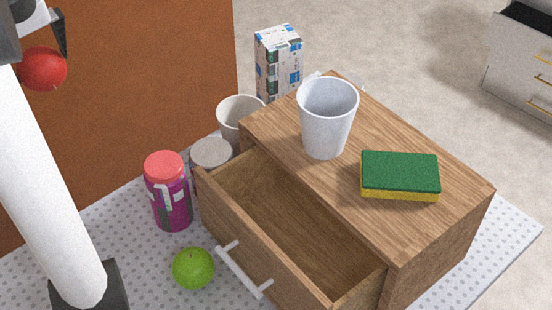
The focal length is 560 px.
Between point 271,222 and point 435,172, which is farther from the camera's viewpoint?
point 271,222

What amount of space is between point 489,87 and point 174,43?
1.730 meters

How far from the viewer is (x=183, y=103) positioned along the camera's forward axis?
4.964 feet

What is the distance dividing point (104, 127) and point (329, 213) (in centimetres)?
66.2

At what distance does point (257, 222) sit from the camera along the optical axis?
3.173 ft

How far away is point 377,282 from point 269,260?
0.154 metres

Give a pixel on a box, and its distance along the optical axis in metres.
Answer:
[278, 62], 1.031 metres

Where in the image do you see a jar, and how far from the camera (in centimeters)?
[168, 190], 88.4 centimeters

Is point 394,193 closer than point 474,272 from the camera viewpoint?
Yes

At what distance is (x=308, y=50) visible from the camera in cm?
283.3

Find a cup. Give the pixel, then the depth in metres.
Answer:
[326,103], 0.845 metres

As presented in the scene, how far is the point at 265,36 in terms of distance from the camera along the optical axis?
3.400 feet

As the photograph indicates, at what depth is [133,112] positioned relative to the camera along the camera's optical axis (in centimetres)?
140.6

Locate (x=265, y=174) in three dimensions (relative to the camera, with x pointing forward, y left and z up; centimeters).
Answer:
(98.2, 1.9, -3.4)

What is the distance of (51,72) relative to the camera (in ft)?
3.134

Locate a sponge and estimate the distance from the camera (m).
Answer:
[400,176], 0.788 m

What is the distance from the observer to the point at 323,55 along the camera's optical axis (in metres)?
2.810

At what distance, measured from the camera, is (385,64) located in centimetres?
276.1

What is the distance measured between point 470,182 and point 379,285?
19.8 cm

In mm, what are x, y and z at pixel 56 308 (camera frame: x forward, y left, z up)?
(648, 252, -177)

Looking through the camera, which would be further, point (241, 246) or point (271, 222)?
point (271, 222)
